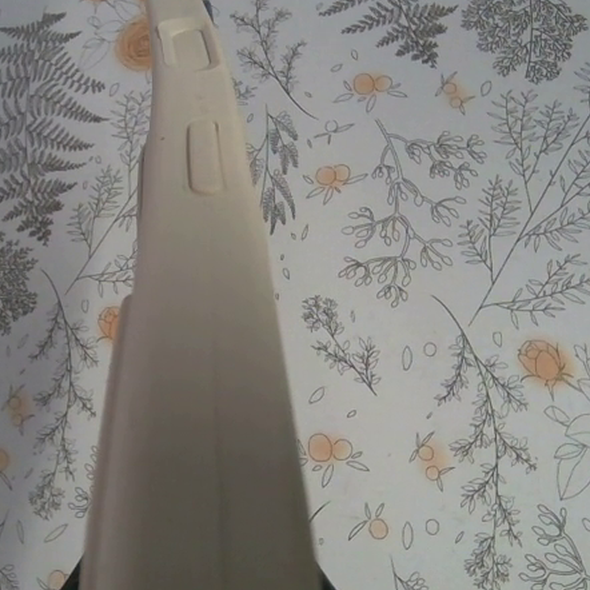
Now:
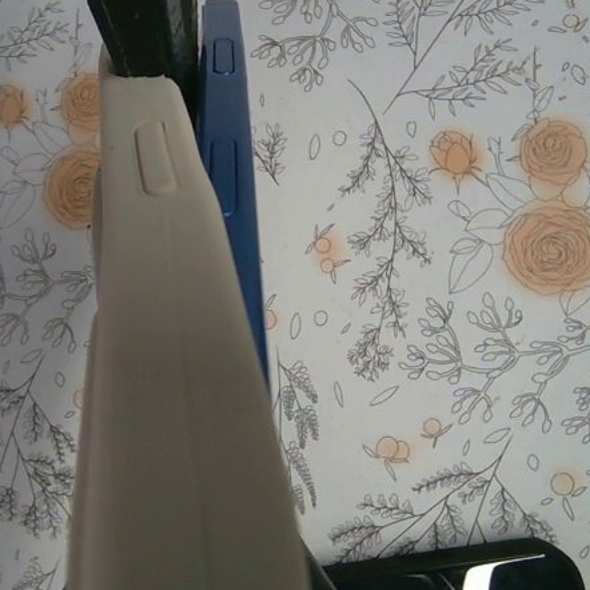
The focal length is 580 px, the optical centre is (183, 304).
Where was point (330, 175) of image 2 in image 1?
[425, 385]
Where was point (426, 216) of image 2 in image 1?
[524, 422]
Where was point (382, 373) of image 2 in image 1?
[503, 584]
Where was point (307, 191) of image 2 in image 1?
[405, 400]
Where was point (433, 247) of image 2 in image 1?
[536, 453]
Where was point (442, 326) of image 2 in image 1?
[558, 534]
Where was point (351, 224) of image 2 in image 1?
[451, 432]
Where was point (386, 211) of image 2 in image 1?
[484, 418]
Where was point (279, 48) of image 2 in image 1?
[364, 269]
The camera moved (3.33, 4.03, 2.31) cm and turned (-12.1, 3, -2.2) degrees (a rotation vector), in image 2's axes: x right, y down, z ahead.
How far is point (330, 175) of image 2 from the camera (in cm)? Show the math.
Same point in image 1: (425, 385)
Lens distortion: small
Corrected for the turn = (425, 385) rotated by (12.1, -3, 2.2) degrees = (387, 270)
Disparity in y = 270 − 175 = 95 px
Pixels from centre = 270 − 304 = -34 px
Depth = (focal length × move down − pixels from centre × move ahead) ÷ disparity = (580 × 4.03 − (-34) × 2.31) ÷ 95 = (2337.4 − (-78.54)) ÷ 95 = 2415.94 ÷ 95 = 25.4 cm
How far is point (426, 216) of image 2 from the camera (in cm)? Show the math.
Same point in image 1: (524, 422)
Lens distortion: small
Corrected for the turn = (524, 422) rotated by (12.1, -3, 2.2) degrees = (475, 308)
Disparity in y = 308 − 216 = 92 px
Pixels from centre = 308 − 304 = 4 px
Depth = (focal length × move down − pixels from centre × move ahead) ÷ disparity = (580 × 4.03 − 4 × 2.31) ÷ 92 = (2337.4 − 9.24) ÷ 92 = 2328.16 ÷ 92 = 25.3 cm
